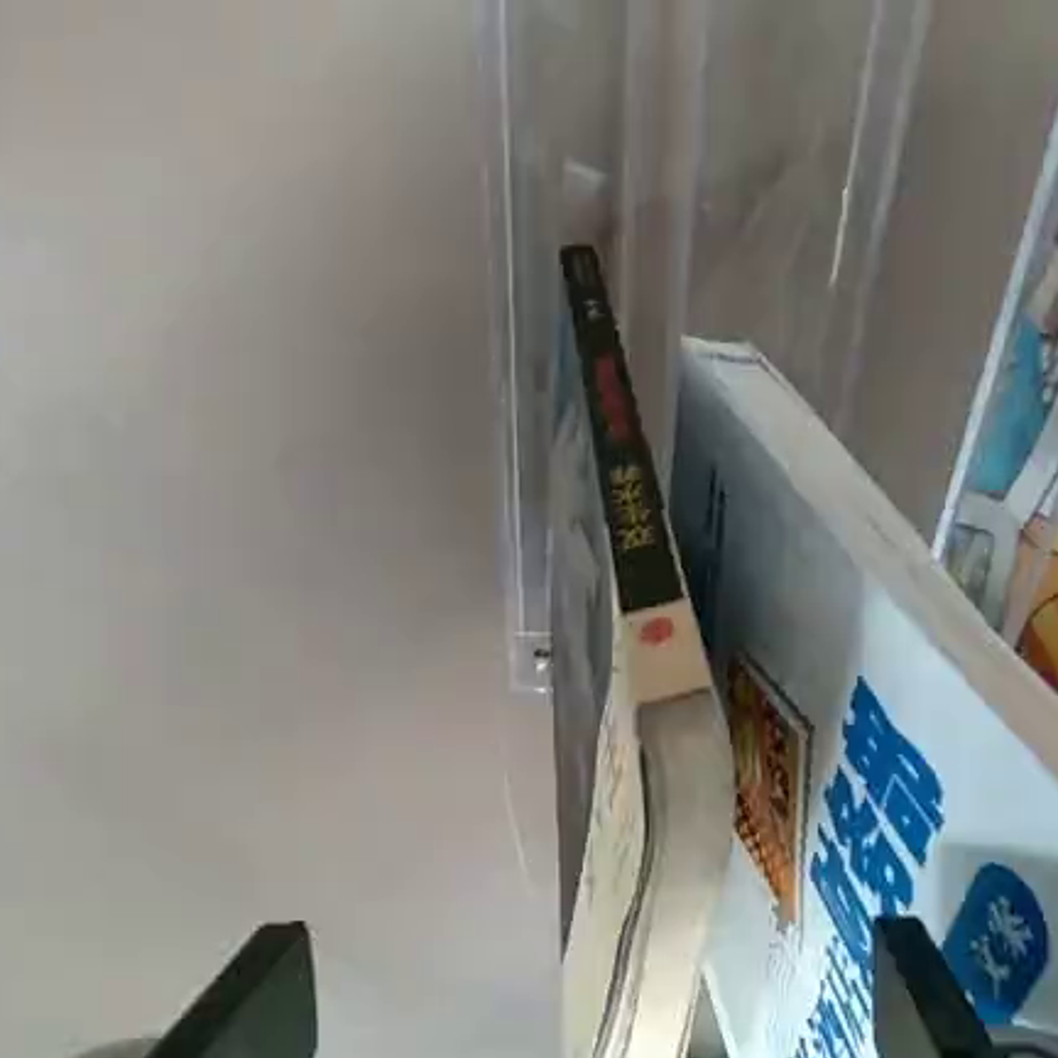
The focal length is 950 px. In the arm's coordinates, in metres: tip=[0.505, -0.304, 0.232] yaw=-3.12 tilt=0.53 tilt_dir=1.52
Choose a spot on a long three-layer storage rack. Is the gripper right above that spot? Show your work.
Long three-layer storage rack: at (535, 371)
Where the gripper would land: (612, 820)
Gap right in the picture ≈ -0.042 m
Gap up in the picture ≈ -0.001 m
Picture right, in the arm's axes = (cos(yaw), sin(yaw)) = (cos(-3.12), sin(-3.12)) = (-1.000, -0.022)
Picture up, in the arm's axes = (-sin(yaw), cos(yaw)) = (0.022, -1.000)
Move = gap right × picture right + gap up × picture up = -0.042 × (-1.000, -0.022) + (-0.001) × (0.022, -1.000) = (0.042, 0.002) m
Goal = tip + move = (0.505, -0.304) + (0.042, 0.002) = (0.547, -0.302) m
Length of the move = √(0.042² + 0.002²) = 0.042 m
Lined up (within 0.02 m)? 0.042 ≥ 0.02, so no
